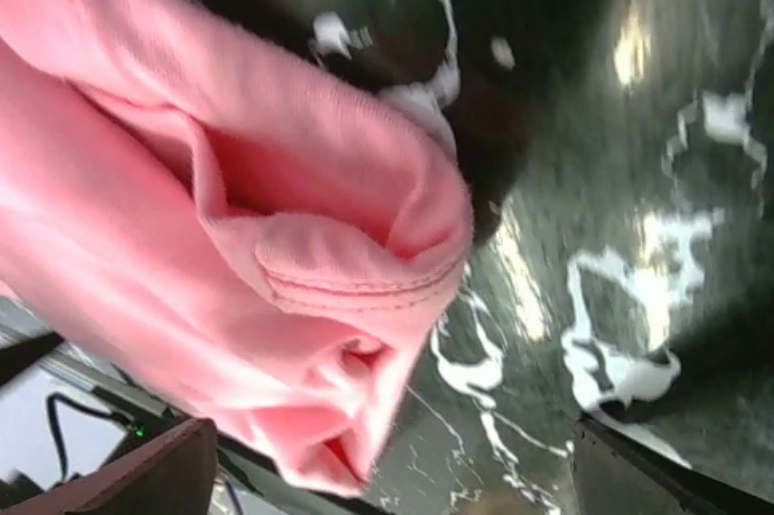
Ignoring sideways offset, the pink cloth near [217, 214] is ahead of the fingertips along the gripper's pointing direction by 0.3 in.
